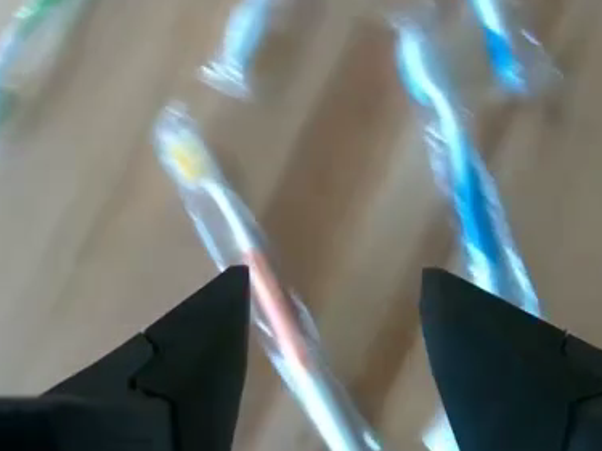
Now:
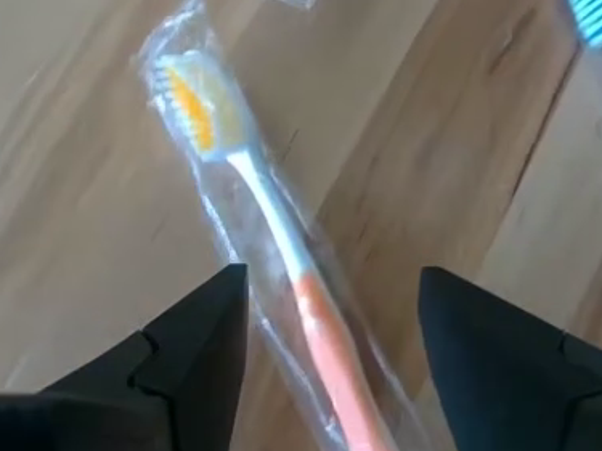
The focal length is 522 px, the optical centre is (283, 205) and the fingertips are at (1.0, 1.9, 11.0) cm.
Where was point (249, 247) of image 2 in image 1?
[219, 239]
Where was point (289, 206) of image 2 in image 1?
[241, 214]
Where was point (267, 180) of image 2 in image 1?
[227, 199]
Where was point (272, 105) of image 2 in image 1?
[230, 154]
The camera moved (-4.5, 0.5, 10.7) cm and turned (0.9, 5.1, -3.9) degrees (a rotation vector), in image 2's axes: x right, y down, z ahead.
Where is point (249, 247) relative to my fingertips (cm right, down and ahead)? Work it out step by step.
Same point in image 1: (219, 239)
Lens distortion: small
Corrected for the turn = (219, 239) rotated by (-0.9, -5.1, 3.9) degrees = (169, 242)
Disparity in x = 169 - 249 = -80 px
Pixels from centre = 169 - 283 = -114 px
Depth = (focal length * move right - pixels from centre * move ahead) / disparity = (522 * (-4.5) - (-114) * 10.7) / (-80) = (-2349 - (-1219.8)) / (-80) = -1129.2 / (-80) = 14.1 cm
Right of the camera = (x - centre x) * depth / focal length = (249 - 283) * 14.1 / 522 = -0.9 cm
Down from the camera = (y - centre y) * depth / focal length = (247 - 205) * 14.1 / 522 = 1.1 cm
From the fingertips = (right, down, depth) - fingertips = (-0.9, 1.1, 14.1) - (1.0, 1.9, 11.0) = (-1.9, -0.8, 3.1) cm
Between the fingers? no
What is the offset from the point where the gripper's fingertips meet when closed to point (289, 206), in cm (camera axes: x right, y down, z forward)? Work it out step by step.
Same point in image 1: (241, 214)
Lens distortion: small
Corrected for the turn = (241, 214) rotated by (-0.9, -5.1, 3.9) degrees = (193, 218)
Disparity in x = 193 - 289 = -96 px
Pixels from centre = 193 - 283 = -90 px
Depth = (focal length * move right - pixels from centre * move ahead) / disparity = (522 * (-4.5) - (-90) * 10.7) / (-96) = (-2349 - (-963)) / (-96) = -1386 / (-96) = 14.4 cm
Right of the camera = (x - centre x) * depth / focal length = (289 - 283) * 14.4 / 522 = 0.2 cm
Down from the camera = (y - centre y) * depth / focal length = (206 - 205) * 14.4 / 522 = 0.0 cm
From the fingertips = (right, down, depth) - fingertips = (0.2, 0.0, 14.4) - (1.0, 1.9, 11.0) = (-0.8, -1.9, 3.4) cm
Between the fingers? no
